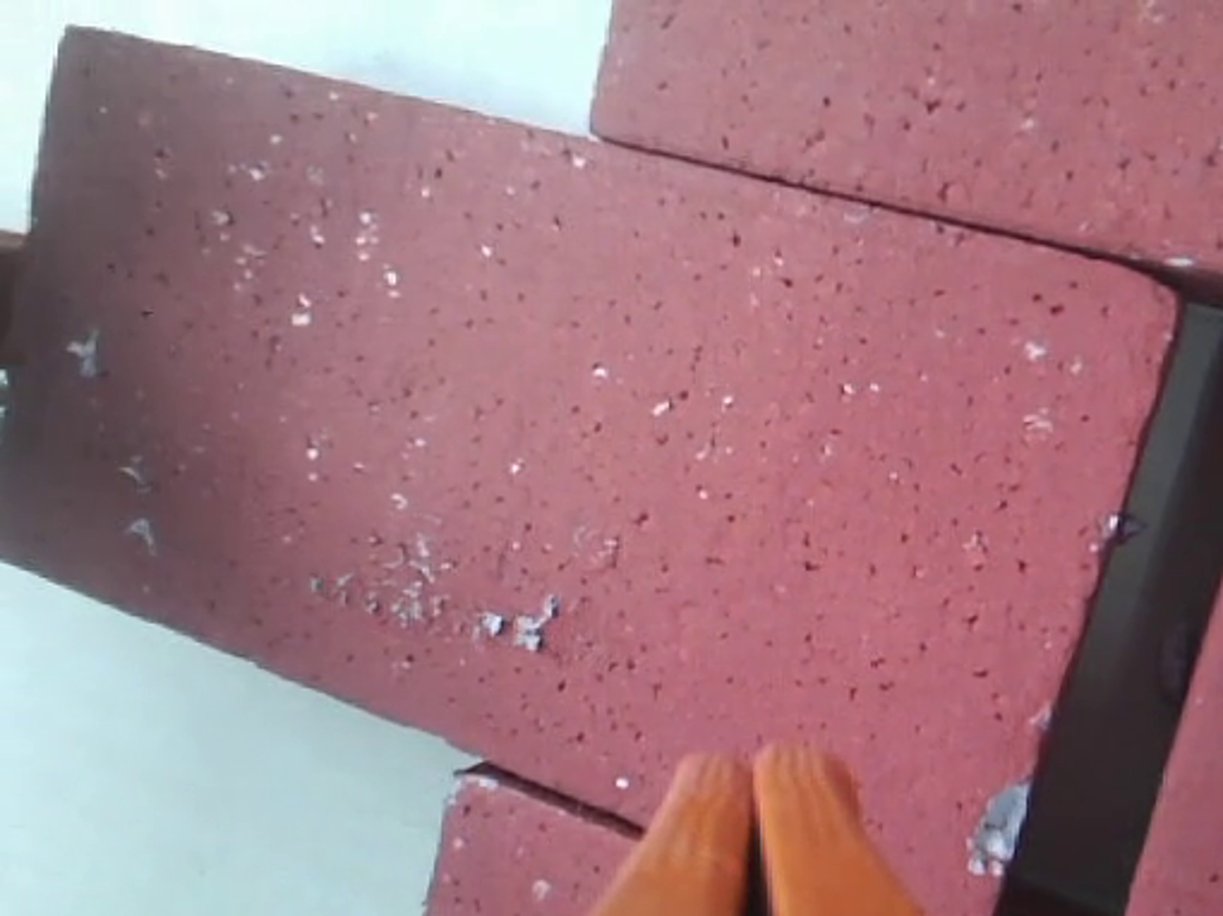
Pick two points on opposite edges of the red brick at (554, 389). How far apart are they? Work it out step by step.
Real size ≈ 11.7 cm
Opposite edges: (444, 733), (631, 151)
Size in the image = √((631 - 444)² + (733 - 151)²) = 611 px
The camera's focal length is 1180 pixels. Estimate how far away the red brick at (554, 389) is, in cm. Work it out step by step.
Depth = focal length · real size / size in the image = 1180 · 11.7 / 611 = 22.6 cm
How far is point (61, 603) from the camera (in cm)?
33.1
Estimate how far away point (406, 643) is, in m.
0.236
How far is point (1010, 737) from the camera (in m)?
0.197
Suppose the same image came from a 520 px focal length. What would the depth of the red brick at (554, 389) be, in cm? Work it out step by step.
Depth = focal length · real size / size in the image = 520 · 11.7 / 611 = 10.0 cm
